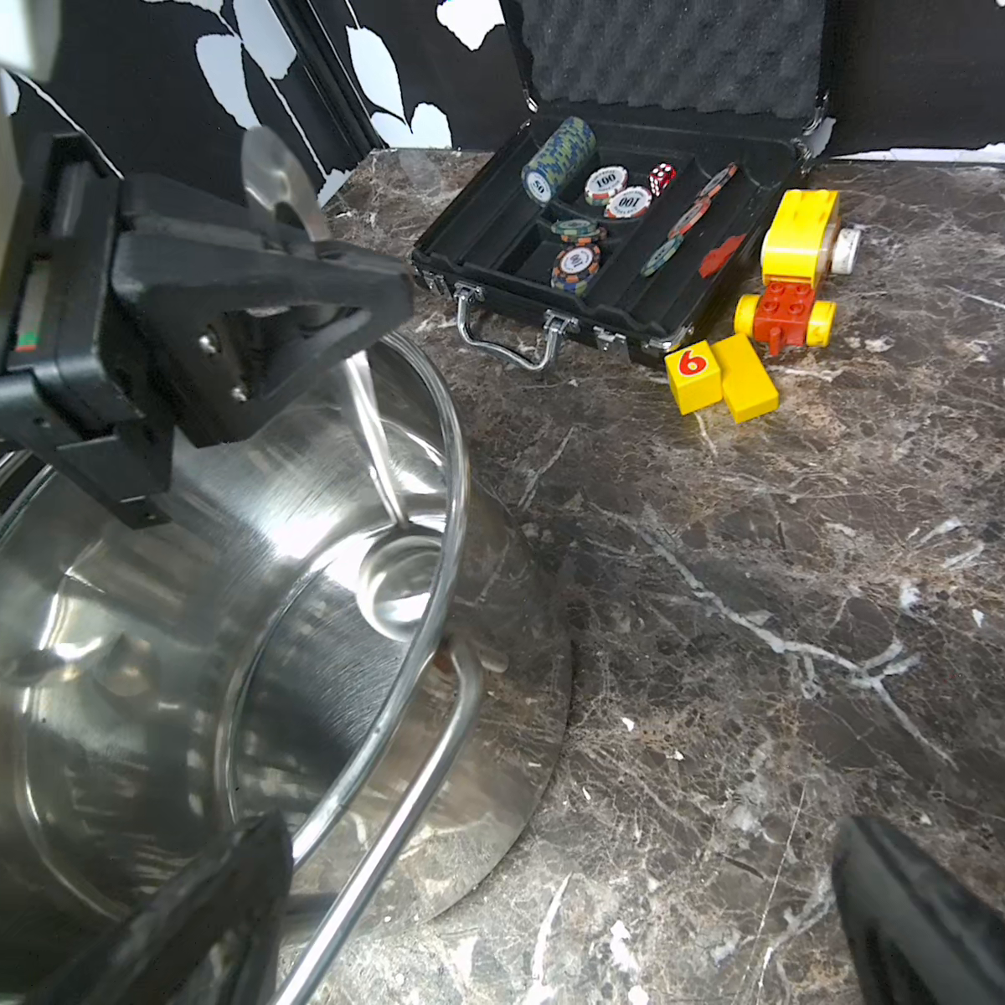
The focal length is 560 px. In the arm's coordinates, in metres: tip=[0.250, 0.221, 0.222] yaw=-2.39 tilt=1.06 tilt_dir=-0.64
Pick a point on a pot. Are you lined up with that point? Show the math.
Pot: pixel (106, 662)
Where the gripper would land if lowered vertically: (696, 883)
Gap right in the image: about -0.290 m
Gap up in the image: about 0.093 m
Image right, in the arm's axes = (cos(yaw), sin(yaw)) = (cos(-2.39), sin(-2.39)) = (-0.731, -0.683)
Image up, in the arm's axes = (-sin(yaw), cos(yaw)) = (0.683, -0.731)
Move = gap right * image right + gap up * image up = -0.290 * (-0.731, -0.683) + 0.093 * (0.683, -0.731) = (0.276, 0.130) m
New position = tip + move = (0.250, 0.221) + (0.276, 0.130) = (0.526, 0.351) m
Length of the move = sqrt(0.276^2 + 0.130^2) = 0.305 m
Lined up (within 0.02 m)? 0.305 >= 0.02, so no
